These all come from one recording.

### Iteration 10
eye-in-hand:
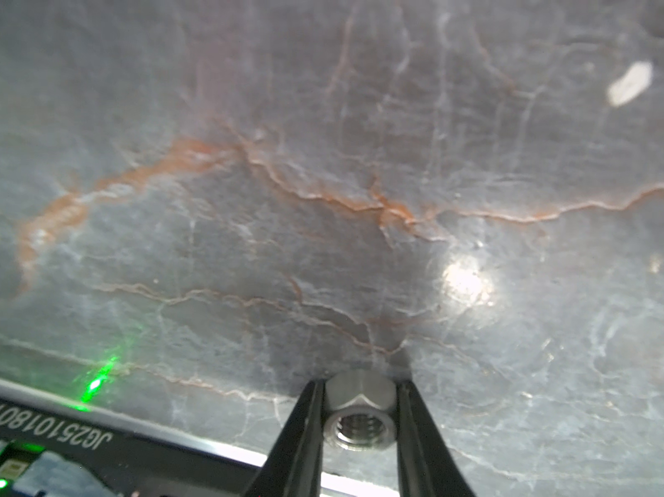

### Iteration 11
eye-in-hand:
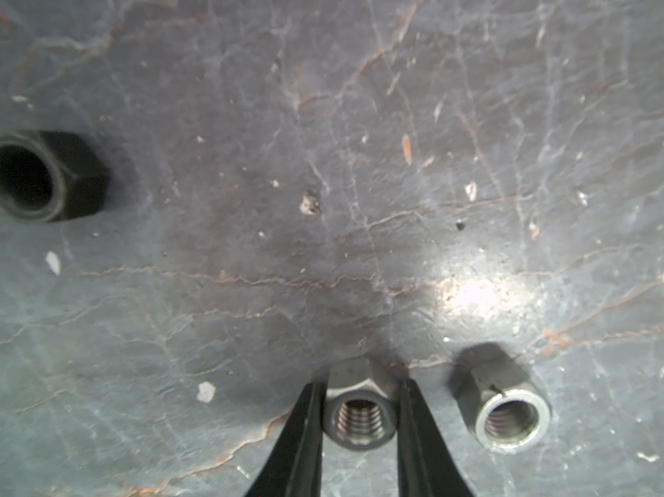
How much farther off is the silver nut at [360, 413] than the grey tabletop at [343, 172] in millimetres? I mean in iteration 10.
20


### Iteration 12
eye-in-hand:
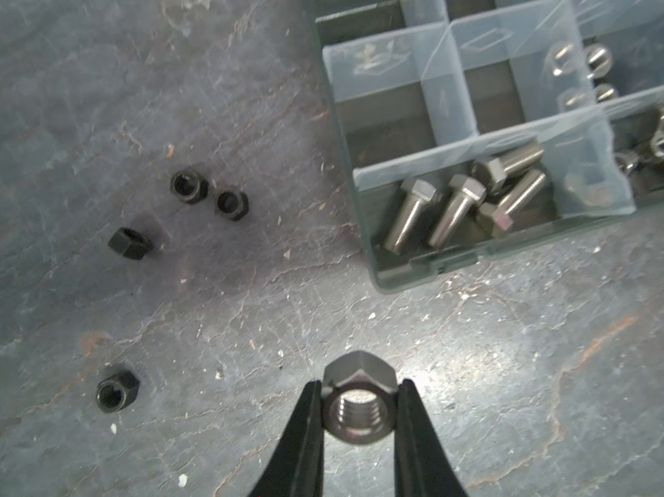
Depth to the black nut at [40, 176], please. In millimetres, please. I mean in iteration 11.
82


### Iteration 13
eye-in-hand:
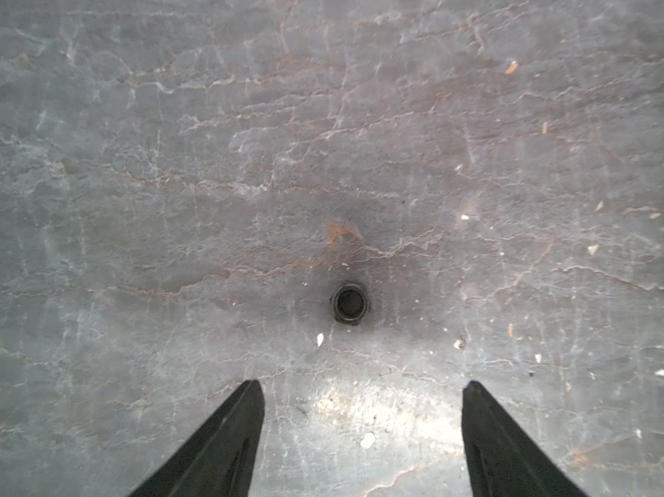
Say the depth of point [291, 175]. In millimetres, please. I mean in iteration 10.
67

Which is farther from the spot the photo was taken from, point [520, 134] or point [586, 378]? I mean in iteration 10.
point [586, 378]

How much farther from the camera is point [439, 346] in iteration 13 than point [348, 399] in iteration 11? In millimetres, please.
71

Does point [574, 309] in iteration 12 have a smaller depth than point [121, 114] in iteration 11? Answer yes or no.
no

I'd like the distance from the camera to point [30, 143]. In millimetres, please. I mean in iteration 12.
222

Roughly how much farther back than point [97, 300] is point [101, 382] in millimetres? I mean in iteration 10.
23

